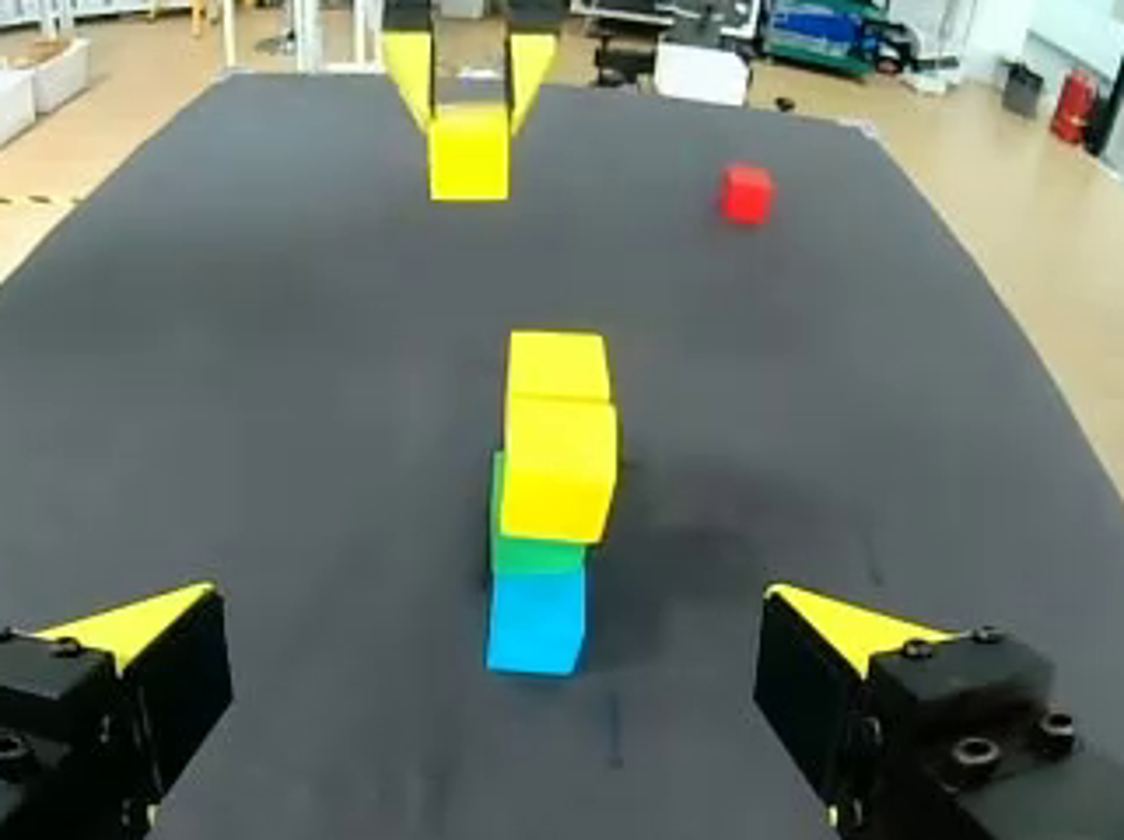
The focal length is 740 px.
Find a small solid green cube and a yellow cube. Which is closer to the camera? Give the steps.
Small solid green cube: at (509, 554), depth ≈ 23.4 cm
Yellow cube: at (562, 442), depth ≈ 20.6 cm
Depths: 20.6 < 23.4
Answer: yellow cube
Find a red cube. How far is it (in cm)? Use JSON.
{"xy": [751, 187], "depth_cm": 49.3}
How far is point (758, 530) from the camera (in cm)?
29.4
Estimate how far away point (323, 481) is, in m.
0.301
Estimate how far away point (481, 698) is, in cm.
22.9
